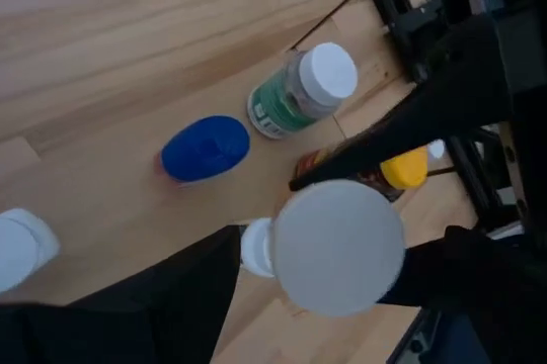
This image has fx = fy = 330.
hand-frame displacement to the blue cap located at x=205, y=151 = 0.086 m left, 0.001 m up, 0.119 m forward
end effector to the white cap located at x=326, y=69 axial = 0.184 m
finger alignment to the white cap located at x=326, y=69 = 0.002 m left, 0.053 m up
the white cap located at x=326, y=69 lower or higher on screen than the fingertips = higher
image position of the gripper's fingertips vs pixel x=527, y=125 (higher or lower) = lower
